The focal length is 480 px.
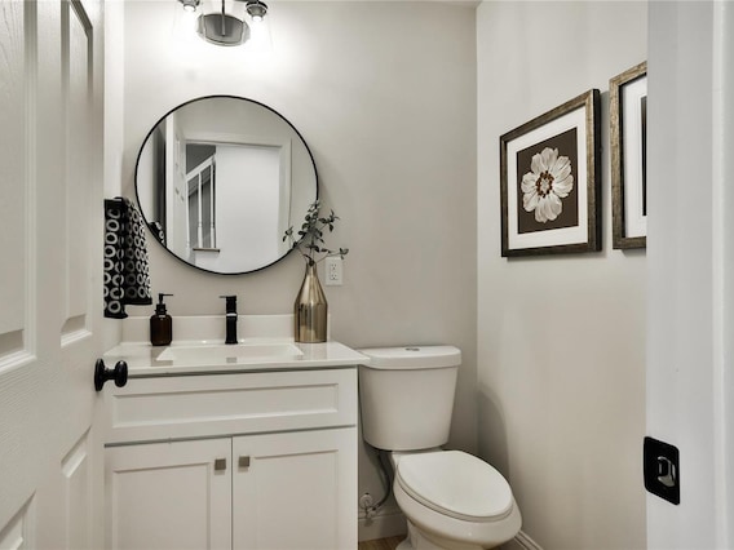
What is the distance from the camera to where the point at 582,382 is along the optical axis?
1617mm

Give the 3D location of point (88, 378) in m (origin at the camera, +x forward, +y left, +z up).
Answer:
(0.90, 0.53, -0.20)

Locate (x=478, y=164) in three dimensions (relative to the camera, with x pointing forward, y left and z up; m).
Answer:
(2.26, -0.52, 0.52)

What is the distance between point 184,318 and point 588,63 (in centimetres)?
172

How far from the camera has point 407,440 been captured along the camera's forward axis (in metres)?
1.90

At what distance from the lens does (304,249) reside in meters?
2.06

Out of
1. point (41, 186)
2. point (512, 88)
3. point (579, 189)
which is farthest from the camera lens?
point (512, 88)

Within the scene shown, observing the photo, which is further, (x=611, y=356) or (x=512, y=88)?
(x=512, y=88)

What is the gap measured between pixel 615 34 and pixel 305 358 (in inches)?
54.8

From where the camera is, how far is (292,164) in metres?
2.04

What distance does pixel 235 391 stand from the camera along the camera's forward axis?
1.48 meters

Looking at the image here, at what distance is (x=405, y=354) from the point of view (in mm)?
1930

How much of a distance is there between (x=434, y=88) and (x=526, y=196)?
2.35 feet

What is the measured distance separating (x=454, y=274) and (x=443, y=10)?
122cm

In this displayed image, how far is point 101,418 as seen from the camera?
1020 millimetres

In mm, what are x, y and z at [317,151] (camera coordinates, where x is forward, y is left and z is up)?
(2081, 216, 535)

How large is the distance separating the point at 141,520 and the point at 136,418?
0.30 metres

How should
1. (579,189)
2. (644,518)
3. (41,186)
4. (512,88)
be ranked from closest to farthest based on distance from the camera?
1. (41,186)
2. (644,518)
3. (579,189)
4. (512,88)

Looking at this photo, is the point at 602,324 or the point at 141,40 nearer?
the point at 602,324

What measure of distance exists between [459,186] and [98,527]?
1853 mm

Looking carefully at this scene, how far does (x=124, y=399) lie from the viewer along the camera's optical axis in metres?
1.40

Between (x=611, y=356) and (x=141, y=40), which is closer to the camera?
(x=611, y=356)

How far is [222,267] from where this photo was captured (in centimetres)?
196
